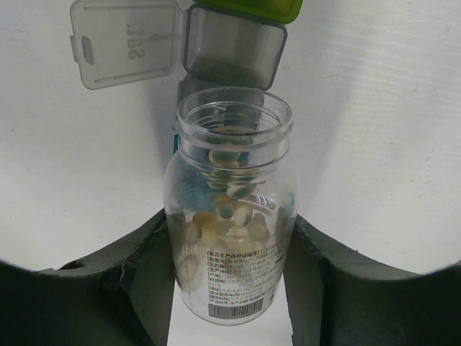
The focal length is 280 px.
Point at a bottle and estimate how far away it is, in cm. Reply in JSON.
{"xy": [231, 185], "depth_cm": 8.8}
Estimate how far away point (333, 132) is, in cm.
15.7
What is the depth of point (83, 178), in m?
0.209
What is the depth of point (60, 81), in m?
0.154
